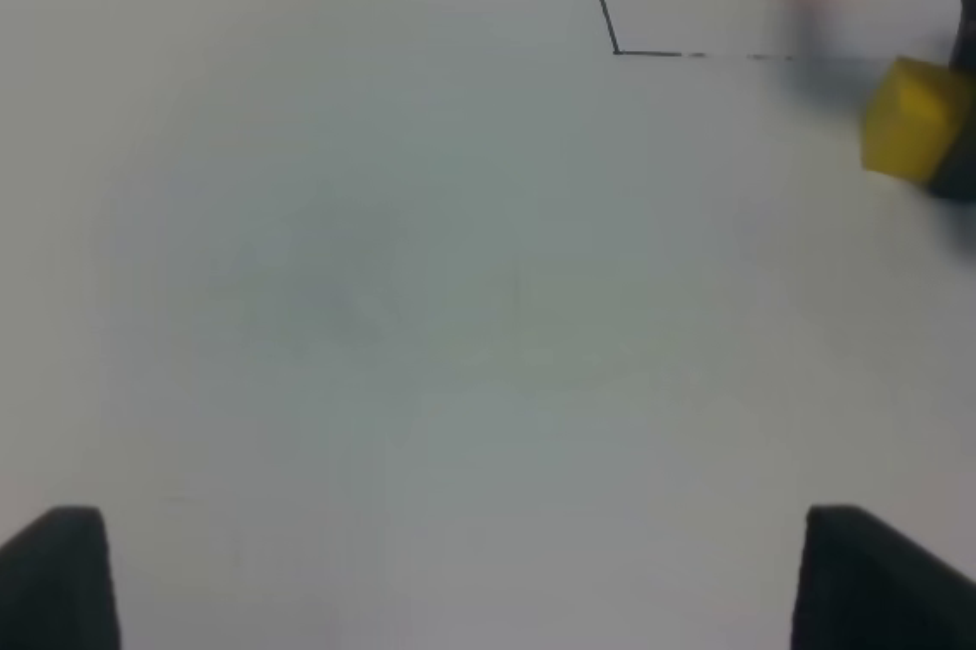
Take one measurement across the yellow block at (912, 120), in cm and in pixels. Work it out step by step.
True size: about 5.4 cm
Edges: (885, 171), (942, 67)
Size in pixels = sqrt((942 - 885)^2 + (171 - 67)^2) = 119 px
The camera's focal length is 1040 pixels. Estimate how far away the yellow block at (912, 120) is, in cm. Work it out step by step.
Distance from the camera = focal length * true size / size in pixels = 1040 * 5.4 / 119 = 47.2 cm
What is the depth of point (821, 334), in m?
0.445
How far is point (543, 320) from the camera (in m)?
0.431
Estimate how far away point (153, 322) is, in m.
0.407
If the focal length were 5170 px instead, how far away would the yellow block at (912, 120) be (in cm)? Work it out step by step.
Distance from the camera = focal length * true size / size in pixels = 5170 * 5.4 / 119 = 234.6 cm
